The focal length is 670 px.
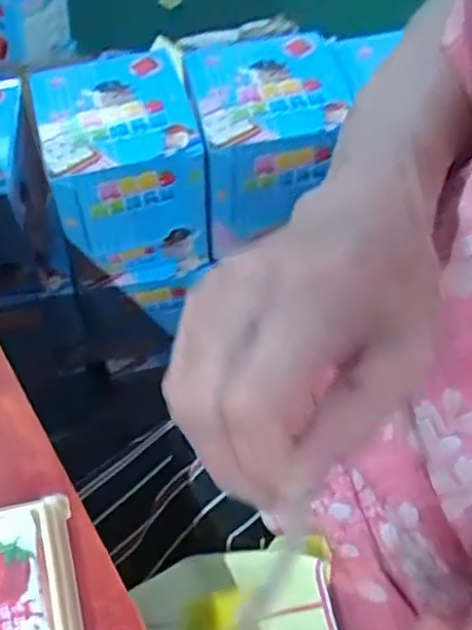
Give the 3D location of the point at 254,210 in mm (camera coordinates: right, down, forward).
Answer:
(15, -98, 712)

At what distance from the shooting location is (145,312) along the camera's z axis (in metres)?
0.768

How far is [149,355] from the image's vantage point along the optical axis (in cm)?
81.6

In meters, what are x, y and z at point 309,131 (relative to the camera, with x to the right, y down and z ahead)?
(0.064, -0.161, 0.672)

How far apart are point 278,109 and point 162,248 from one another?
17.1 centimetres

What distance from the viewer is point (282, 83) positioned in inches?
27.77

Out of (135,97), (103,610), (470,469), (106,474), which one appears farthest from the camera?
(135,97)

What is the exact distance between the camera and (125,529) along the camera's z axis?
17.12 inches

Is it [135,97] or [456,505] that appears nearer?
[456,505]

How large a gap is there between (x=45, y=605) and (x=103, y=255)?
0.515m

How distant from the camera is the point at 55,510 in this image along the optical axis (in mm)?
258

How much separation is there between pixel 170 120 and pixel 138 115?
30 mm

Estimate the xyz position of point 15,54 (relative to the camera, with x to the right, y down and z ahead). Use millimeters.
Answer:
(-345, -388, 1112)

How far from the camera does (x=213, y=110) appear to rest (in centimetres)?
67.7

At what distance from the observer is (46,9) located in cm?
111.9

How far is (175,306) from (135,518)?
0.362 meters

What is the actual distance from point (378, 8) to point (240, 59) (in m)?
1.152

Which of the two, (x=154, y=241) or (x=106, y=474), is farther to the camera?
(x=154, y=241)

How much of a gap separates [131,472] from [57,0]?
914 millimetres

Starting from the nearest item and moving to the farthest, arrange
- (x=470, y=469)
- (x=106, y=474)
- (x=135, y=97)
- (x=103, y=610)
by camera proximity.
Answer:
(x=103, y=610) → (x=470, y=469) → (x=106, y=474) → (x=135, y=97)

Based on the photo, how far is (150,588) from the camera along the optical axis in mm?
390

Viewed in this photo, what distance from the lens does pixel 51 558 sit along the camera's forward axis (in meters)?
0.242

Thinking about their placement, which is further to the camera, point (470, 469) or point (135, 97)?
point (135, 97)
